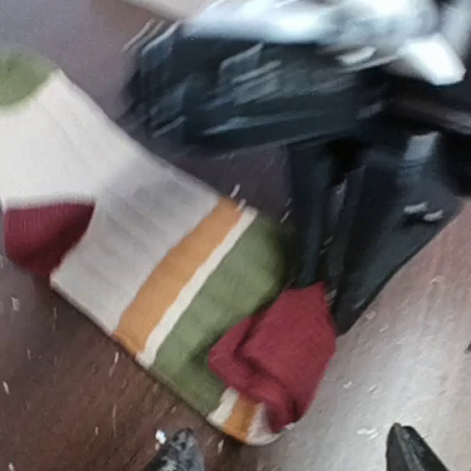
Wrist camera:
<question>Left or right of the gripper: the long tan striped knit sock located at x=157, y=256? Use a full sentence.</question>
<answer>The long tan striped knit sock located at x=157, y=256 lies to the gripper's left.</answer>
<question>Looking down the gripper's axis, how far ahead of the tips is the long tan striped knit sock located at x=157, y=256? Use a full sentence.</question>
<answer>In the gripper's forward direction, the gap from the tips to the long tan striped knit sock located at x=157, y=256 measures 4.1 in.</answer>
